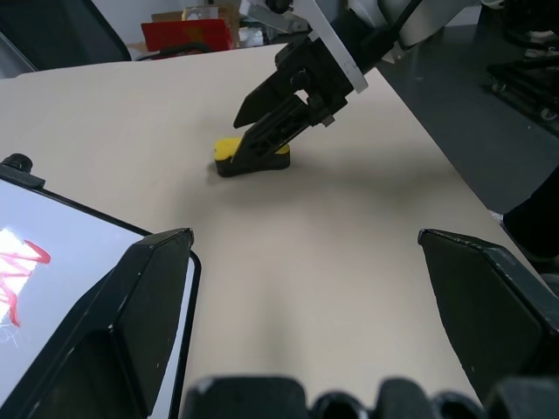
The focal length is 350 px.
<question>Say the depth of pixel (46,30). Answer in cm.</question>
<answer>Maybe 84.7 centimetres.</answer>
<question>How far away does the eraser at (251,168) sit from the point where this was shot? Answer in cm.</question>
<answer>The depth is 31.1 centimetres.</answer>
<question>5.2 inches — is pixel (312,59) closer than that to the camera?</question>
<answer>no</answer>
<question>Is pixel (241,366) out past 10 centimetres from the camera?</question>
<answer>yes</answer>
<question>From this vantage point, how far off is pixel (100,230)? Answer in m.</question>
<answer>Roughly 0.194 metres from the viewpoint.</answer>
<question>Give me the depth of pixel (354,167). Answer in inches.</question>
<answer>Roughly 12.2 inches.</answer>
